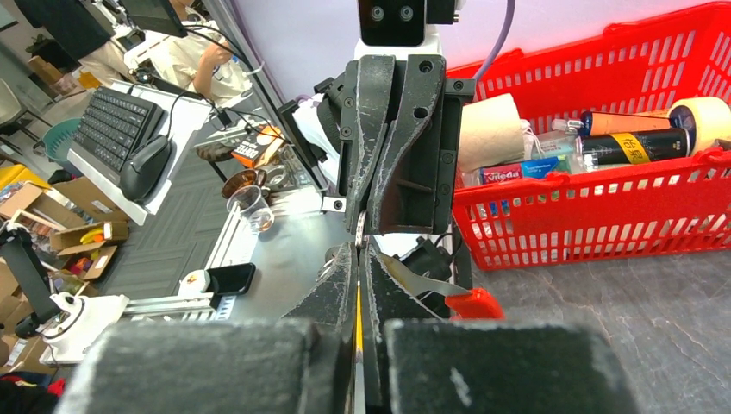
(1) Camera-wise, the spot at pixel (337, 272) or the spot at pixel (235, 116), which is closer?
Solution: The spot at pixel (337, 272).
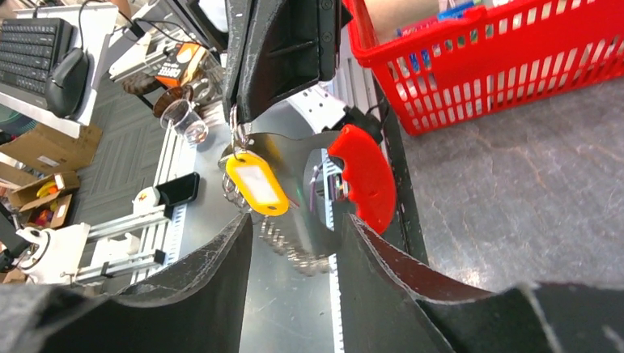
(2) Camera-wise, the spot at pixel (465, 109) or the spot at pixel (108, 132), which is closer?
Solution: The spot at pixel (465, 109).
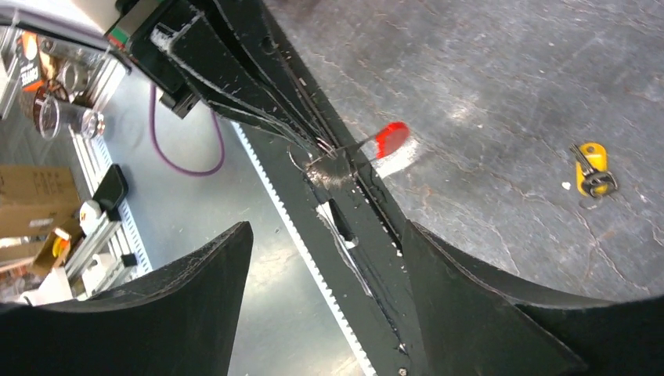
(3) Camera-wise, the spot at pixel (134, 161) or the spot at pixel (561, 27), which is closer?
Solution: The spot at pixel (561, 27).
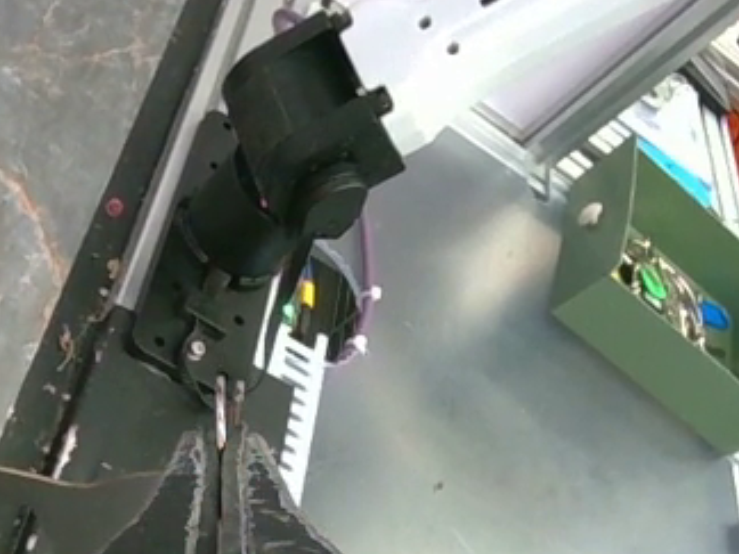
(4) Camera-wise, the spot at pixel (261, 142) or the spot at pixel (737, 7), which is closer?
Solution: The spot at pixel (261, 142).
